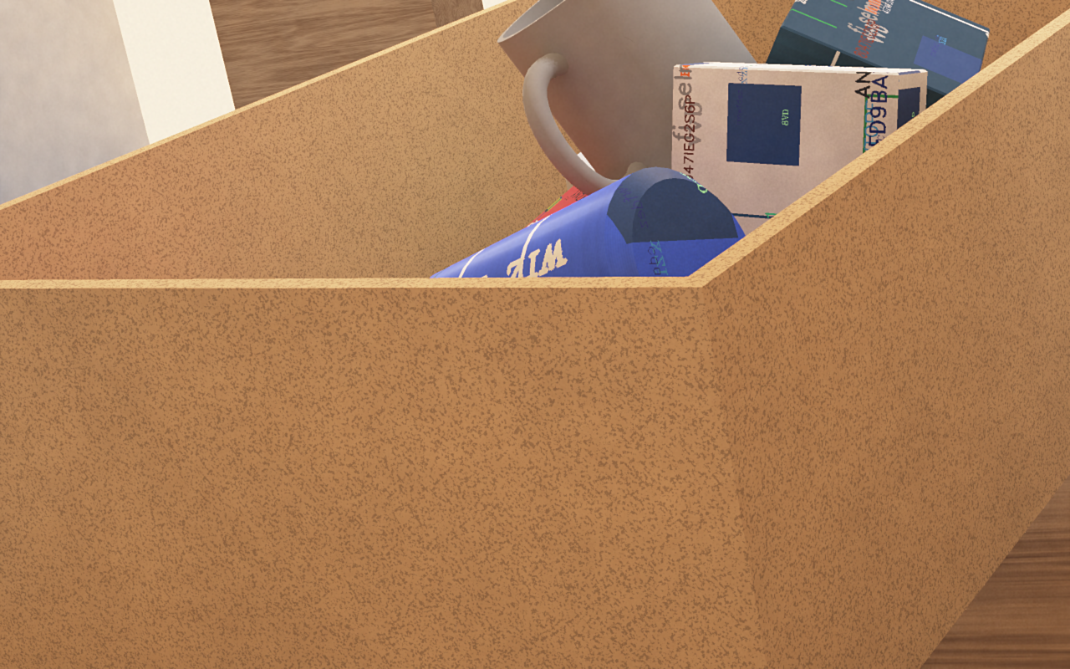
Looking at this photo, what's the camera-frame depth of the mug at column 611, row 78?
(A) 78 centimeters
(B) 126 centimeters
(A)
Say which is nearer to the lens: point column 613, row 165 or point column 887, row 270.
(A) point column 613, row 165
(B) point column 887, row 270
(B)
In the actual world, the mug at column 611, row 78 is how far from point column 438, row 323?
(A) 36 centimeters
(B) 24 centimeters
(B)
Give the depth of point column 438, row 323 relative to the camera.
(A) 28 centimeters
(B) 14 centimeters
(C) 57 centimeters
(C)
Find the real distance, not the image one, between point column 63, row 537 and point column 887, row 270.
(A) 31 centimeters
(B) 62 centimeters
(A)
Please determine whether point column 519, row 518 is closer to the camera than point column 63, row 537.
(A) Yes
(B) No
(A)
